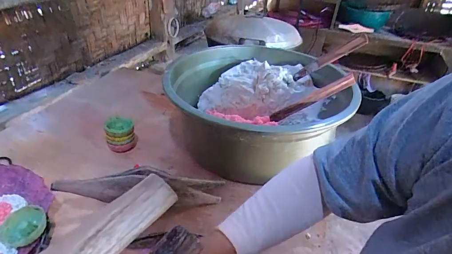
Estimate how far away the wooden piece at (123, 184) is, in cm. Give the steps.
Edge pixels: (50, 188), (218, 196)
Real size ≈ 29.8 cm
Size in pixels = √((218 − 50)² + (196 − 188)²) = 168 px
Focal length ≈ 280 px
Distance = focal length × real size / size in pixels = 280 × 29.8 / 168 = 49.7 cm
